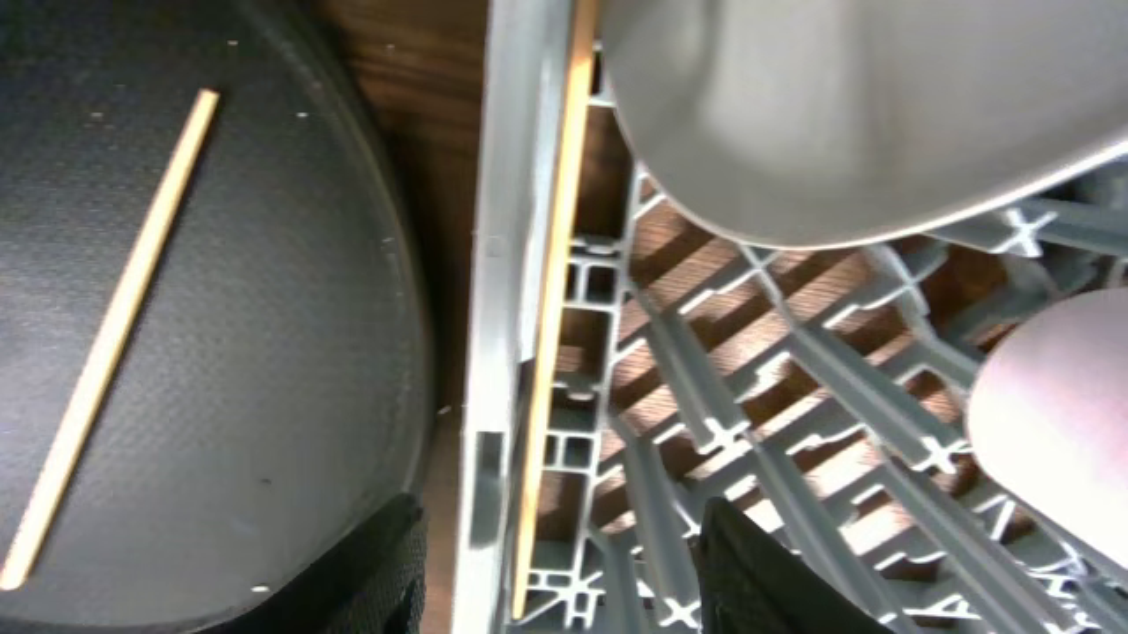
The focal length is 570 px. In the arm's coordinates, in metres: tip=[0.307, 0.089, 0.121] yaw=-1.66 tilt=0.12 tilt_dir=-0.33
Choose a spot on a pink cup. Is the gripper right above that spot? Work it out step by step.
Pink cup: pixel (1058, 405)
Going straight down, the gripper lands at: (551, 315)
Gap right in the image ~ 0.140 m
Gap up in the image ~ -0.011 m
Image right, in the arm's axes = (cos(yaw), sin(yaw)) = (cos(-1.66), sin(-1.66)) = (-0.089, -0.996)
Image up, in the arm's axes = (-sin(yaw), cos(yaw)) = (0.996, -0.089)
Move = gap right * image right + gap up * image up = 0.140 * (-0.089, -0.996) + (-0.011) * (0.996, -0.089) = (-0.023, -0.138) m
Goal = tip + move = (0.307, 0.089) + (-0.023, -0.138) = (0.284, -0.049) m
Distance to move = sqrt((-0.023)**2 + (-0.138)**2) = 0.140 m
Lined up (within 0.02 m)? 0.140 >= 0.02, so no
